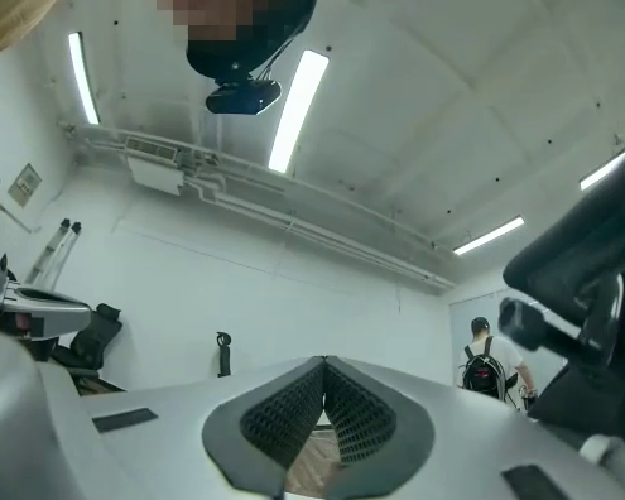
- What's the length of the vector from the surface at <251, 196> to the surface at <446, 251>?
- 4.26 m
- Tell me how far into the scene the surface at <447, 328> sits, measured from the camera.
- 3.62 m
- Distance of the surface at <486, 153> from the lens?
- 2.04 m
